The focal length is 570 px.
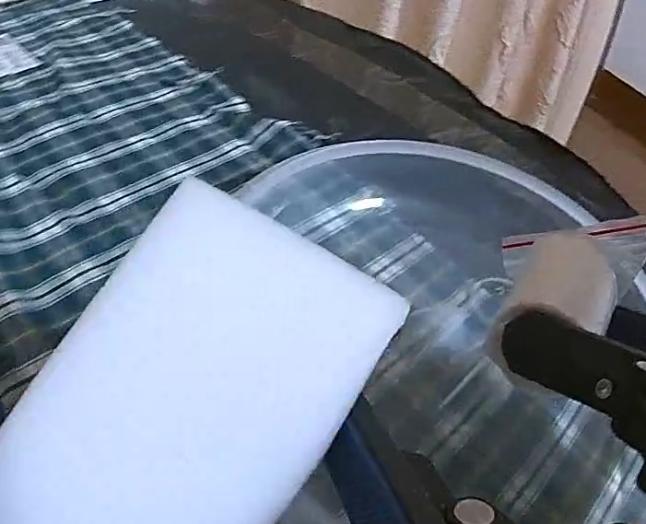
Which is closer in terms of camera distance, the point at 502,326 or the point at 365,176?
the point at 502,326

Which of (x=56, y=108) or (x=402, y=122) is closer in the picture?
(x=56, y=108)

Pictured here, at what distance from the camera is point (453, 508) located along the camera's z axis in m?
0.084

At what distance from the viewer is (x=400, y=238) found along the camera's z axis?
29.1 centimetres

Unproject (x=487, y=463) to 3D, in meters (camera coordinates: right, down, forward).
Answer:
(0.069, 0.078, 0.210)

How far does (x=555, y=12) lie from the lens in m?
1.167

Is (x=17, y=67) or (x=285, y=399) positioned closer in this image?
(x=285, y=399)

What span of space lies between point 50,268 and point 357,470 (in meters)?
0.188

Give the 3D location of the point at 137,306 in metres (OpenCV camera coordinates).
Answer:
(-0.034, 0.008, 0.099)

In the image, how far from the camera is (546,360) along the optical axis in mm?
153

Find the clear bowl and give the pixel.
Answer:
[400,160]

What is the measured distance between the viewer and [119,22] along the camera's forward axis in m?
0.418

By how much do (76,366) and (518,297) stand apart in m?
0.129

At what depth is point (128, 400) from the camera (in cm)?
9.3

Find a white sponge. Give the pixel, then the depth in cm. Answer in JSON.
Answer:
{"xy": [187, 425], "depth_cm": 9.4}

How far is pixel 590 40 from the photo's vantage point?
49.42 inches

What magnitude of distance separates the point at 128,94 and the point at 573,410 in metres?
0.318

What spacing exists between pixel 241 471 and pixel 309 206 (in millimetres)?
206

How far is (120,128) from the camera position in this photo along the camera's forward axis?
31.4cm
